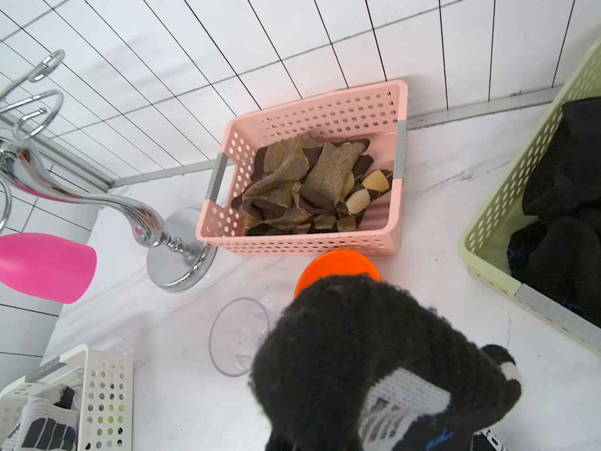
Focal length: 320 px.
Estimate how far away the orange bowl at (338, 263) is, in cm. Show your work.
Physical size ≈ 9.0 cm
Edge pixels: (300, 277), (371, 262)
Apparent size = √((371 − 300)² + (277 − 262)²) = 73 px
Depth = focal length × physical size / apparent size = 320 × 9.0 / 73 = 39.5 cm
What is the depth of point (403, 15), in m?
0.38
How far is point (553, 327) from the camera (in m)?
0.32
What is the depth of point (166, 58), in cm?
47.4
